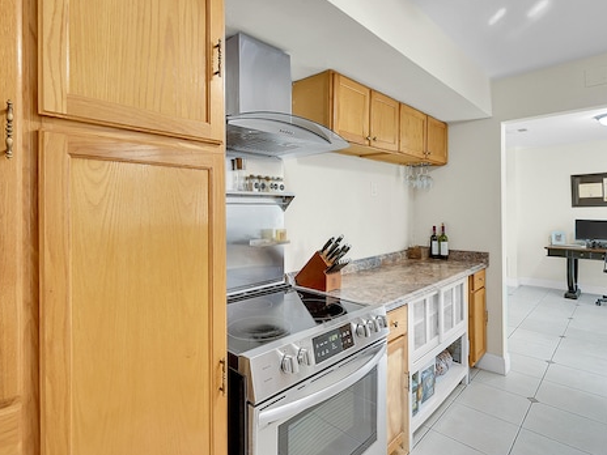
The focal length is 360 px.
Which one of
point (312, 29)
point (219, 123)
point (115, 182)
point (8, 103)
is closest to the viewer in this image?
point (8, 103)

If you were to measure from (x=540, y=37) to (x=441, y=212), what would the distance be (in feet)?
5.03

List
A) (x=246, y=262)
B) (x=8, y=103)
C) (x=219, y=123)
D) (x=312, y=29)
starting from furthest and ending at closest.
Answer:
(x=246, y=262) → (x=312, y=29) → (x=219, y=123) → (x=8, y=103)

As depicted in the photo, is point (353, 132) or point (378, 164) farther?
point (378, 164)

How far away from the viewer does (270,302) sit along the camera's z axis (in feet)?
6.00

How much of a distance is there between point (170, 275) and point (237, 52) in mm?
1119

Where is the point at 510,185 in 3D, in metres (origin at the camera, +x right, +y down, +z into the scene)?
(3.52, -0.74, 6.13)

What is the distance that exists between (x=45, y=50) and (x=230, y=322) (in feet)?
3.72

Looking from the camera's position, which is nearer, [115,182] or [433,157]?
[115,182]

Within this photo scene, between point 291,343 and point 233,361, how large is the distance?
0.21 meters

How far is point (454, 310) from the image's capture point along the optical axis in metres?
2.65

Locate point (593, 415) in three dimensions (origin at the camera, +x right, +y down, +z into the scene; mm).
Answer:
(1889, 1217, 2440)

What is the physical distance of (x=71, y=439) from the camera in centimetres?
81

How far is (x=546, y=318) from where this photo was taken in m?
4.50

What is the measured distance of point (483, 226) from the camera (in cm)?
310

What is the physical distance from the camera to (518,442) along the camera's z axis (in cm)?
216

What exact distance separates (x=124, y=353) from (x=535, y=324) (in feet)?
15.3

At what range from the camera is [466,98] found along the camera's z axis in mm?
2525

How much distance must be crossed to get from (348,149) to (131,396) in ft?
6.39

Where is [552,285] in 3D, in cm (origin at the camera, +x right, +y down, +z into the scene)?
(406, 93, 598)

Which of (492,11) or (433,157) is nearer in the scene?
(492,11)

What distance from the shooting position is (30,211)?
0.74 m

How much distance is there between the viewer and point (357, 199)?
2827 millimetres
